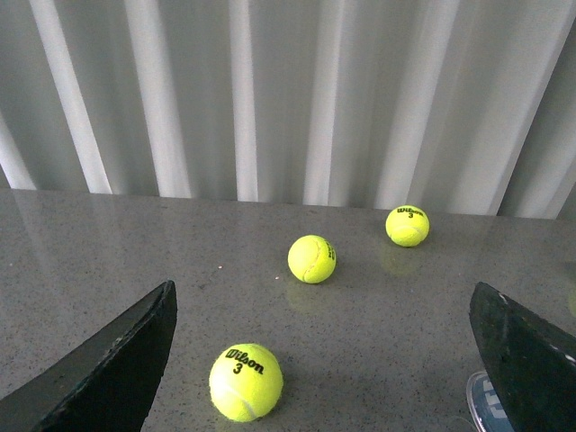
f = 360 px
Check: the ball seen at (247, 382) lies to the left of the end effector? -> Yep.
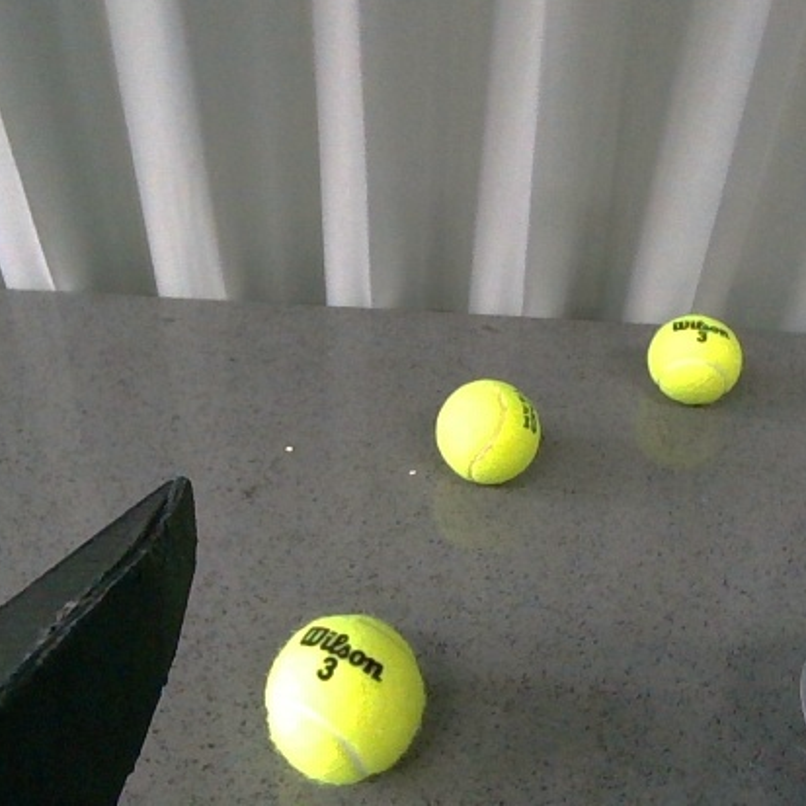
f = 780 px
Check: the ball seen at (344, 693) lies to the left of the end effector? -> Yep.
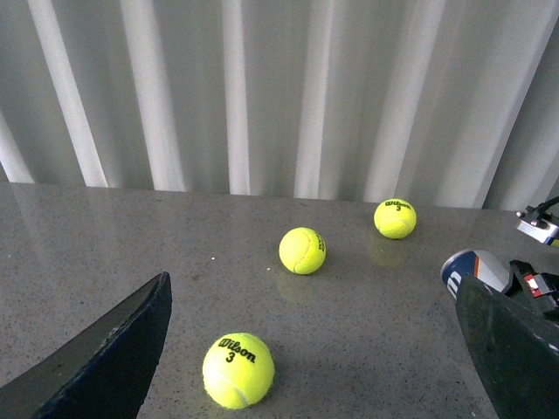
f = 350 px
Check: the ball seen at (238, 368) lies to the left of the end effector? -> Yep.
